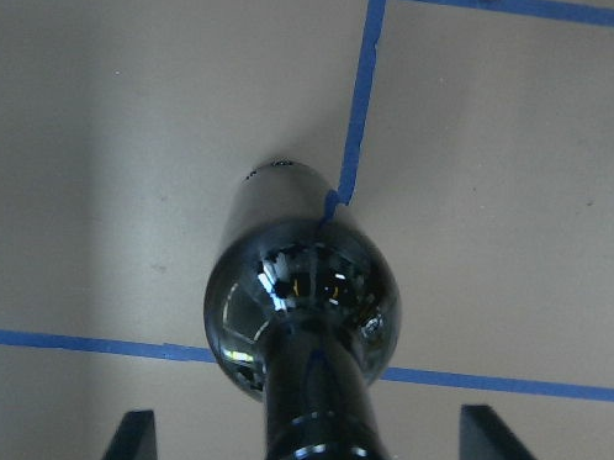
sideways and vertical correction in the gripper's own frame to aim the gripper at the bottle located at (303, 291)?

right by 0.1 inches and up by 1.2 inches

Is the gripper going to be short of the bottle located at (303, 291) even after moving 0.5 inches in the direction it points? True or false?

true

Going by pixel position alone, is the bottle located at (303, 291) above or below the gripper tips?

above

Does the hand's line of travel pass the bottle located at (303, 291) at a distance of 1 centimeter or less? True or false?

false

